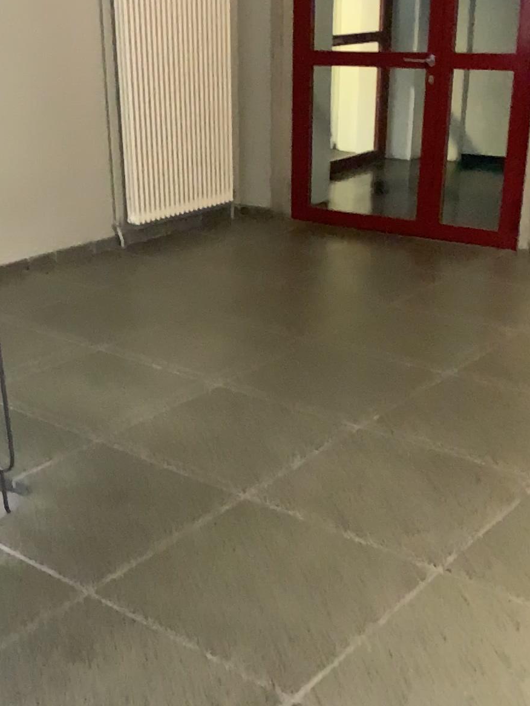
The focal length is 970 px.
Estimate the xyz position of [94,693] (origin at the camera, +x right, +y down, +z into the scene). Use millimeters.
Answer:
(-393, 785, 2172)

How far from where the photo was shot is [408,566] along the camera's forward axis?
8.76 feet

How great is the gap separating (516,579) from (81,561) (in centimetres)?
120

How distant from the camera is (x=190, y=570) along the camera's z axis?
2.66 meters

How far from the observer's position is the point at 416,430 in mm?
3501

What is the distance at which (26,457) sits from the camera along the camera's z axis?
3.29 meters

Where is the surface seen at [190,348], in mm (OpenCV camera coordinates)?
(-337, -19, 4344)

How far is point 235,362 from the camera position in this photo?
4.18 m

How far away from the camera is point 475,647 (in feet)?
7.64

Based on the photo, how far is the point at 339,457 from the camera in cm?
329

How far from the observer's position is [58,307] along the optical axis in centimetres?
493

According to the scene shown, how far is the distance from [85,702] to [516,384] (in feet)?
7.77

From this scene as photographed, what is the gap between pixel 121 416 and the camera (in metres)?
3.63

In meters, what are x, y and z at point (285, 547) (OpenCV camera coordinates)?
(0.06, 0.56, 2.76)
